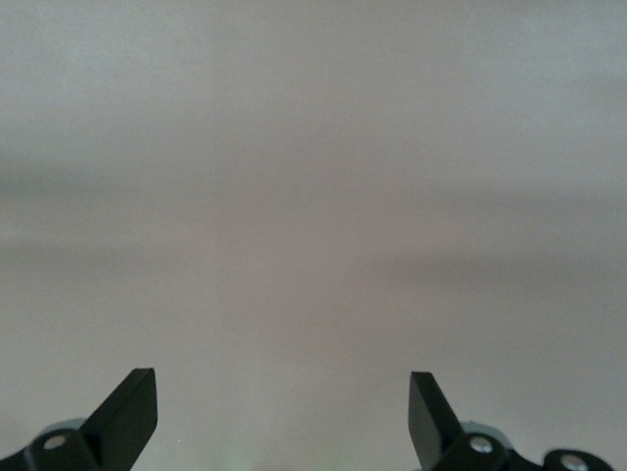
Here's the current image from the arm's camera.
**Question:** What is the depth value of the spot at column 144, row 217?
A) 0.319 m
B) 0.104 m
C) 0.561 m
D) 0.182 m
**Answer:** C) 0.561 m

**Question:** is the spot at column 133, row 451 nearer to camera compared to the spot at column 48, row 163
A) No
B) Yes
**Answer:** B) Yes

**Question:** Estimate how far from the lens the spot at column 26, row 222 is.
A) 0.234 m
B) 0.364 m
C) 0.567 m
**Answer:** C) 0.567 m

